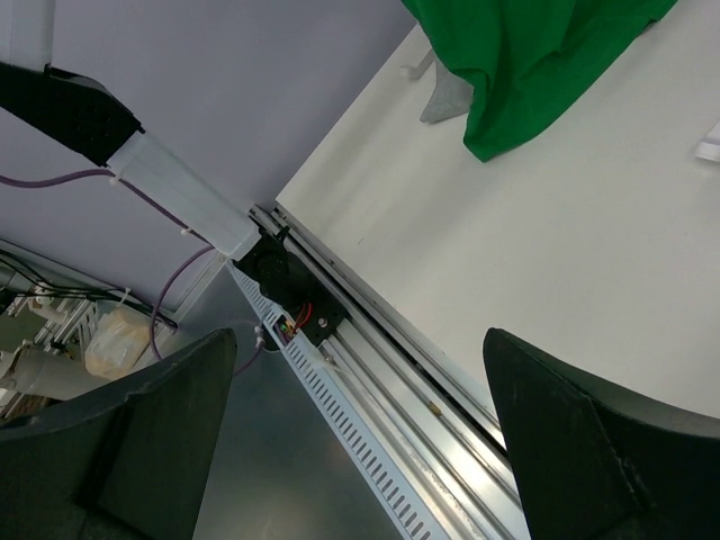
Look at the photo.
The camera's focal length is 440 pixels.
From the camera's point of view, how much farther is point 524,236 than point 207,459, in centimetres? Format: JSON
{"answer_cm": 39.9}

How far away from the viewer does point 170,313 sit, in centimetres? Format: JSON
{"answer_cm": 92.7}

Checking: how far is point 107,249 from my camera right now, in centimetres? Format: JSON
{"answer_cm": 81.2}

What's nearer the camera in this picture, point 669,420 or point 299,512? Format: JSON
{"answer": "point 669,420"}

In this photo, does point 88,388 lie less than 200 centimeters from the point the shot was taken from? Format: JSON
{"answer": true}

